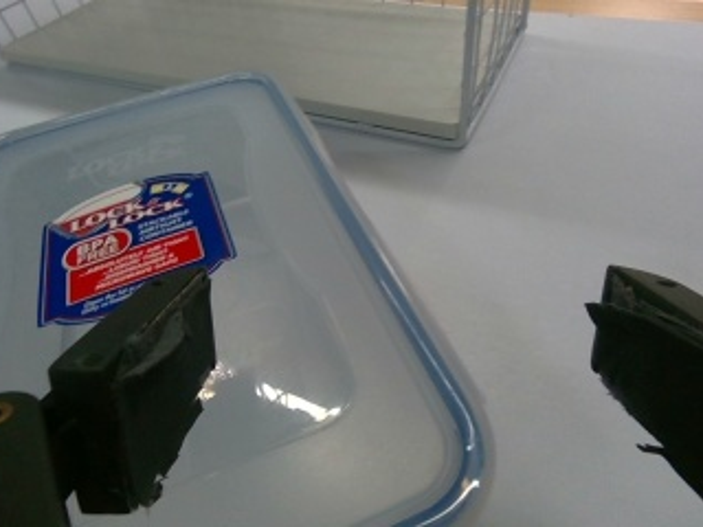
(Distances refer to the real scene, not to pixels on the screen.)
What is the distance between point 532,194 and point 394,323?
0.341 ft

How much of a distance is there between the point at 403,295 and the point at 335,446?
67 millimetres

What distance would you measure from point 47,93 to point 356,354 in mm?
337

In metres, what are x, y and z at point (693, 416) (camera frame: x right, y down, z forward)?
(0.051, 0.023, 0.070)

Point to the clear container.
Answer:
(260, 363)

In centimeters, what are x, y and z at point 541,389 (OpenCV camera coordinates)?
(6.8, 4.5, 16.9)

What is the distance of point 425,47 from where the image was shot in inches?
12.68

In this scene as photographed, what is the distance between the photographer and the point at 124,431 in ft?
0.22

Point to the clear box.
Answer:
[260, 319]

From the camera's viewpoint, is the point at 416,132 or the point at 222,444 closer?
the point at 222,444

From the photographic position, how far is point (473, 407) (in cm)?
16.8

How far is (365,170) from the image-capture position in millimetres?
263

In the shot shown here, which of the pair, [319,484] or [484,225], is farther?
[484,225]

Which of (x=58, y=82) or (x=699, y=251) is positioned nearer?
(x=699, y=251)

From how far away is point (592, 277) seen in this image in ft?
0.65

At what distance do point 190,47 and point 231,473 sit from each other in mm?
319

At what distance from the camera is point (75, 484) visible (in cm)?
6.9

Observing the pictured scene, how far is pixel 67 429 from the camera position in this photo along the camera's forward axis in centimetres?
6.7

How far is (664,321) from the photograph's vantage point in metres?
0.07
